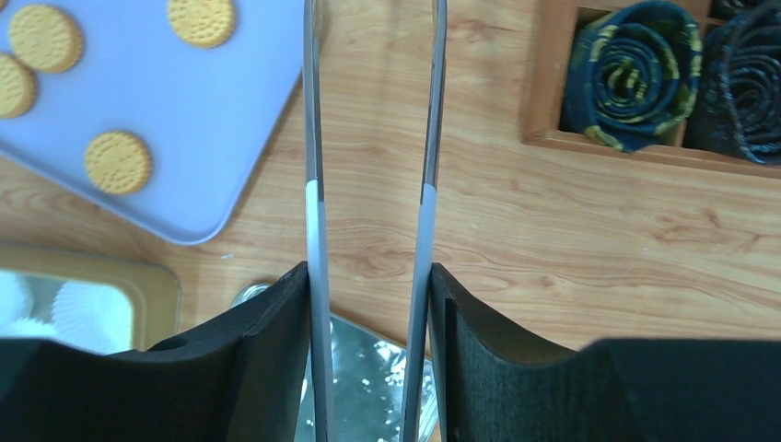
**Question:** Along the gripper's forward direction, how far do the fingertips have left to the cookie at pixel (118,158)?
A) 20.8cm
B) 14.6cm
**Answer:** B

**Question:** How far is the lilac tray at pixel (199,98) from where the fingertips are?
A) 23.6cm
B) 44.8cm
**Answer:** A

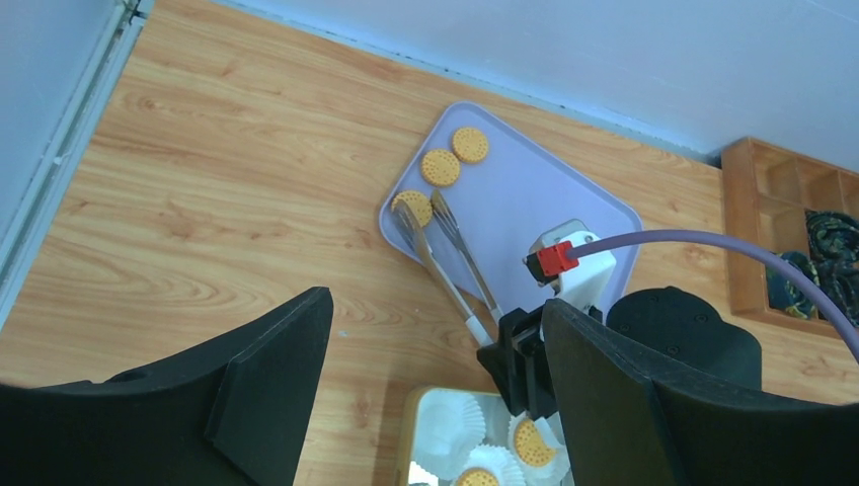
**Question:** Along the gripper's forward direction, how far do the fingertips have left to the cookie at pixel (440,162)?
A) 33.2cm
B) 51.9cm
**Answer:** A

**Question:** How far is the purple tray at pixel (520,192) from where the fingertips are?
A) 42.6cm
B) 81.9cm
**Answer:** A

